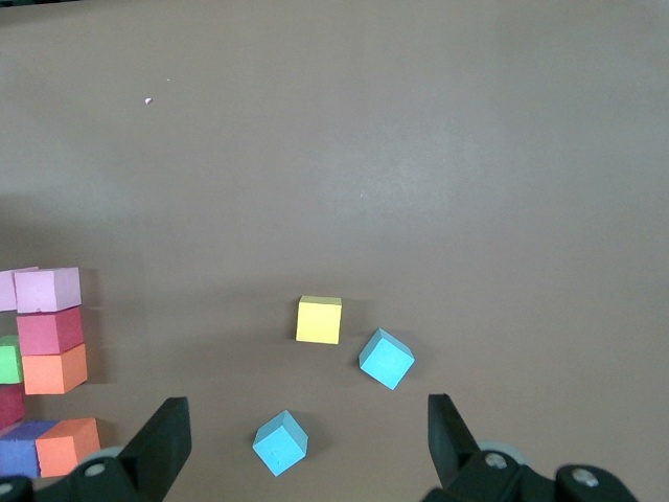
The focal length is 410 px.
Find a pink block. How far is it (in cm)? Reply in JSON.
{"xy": [49, 290], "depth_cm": 59.1}
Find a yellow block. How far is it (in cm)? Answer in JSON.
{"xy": [319, 313], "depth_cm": 59.8}
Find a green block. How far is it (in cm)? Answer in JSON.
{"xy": [7, 342], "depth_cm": 62.9}
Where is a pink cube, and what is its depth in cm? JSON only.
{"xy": [7, 290], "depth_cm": 58.2}
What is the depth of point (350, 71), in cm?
62.9
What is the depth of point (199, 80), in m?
0.63
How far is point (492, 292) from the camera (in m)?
0.66
